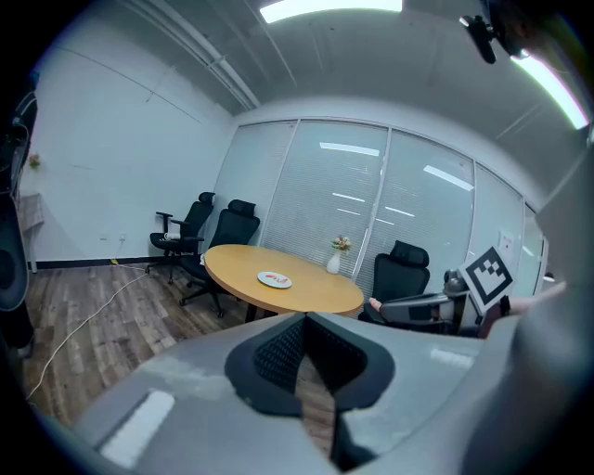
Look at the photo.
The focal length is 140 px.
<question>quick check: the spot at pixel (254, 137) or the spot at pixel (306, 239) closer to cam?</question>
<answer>spot at pixel (306, 239)</answer>
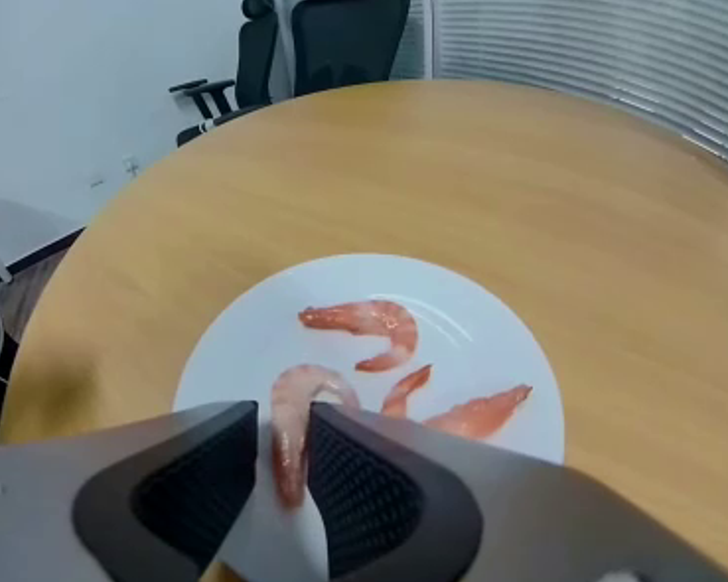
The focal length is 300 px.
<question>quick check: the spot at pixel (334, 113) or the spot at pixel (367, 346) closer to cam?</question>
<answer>spot at pixel (367, 346)</answer>
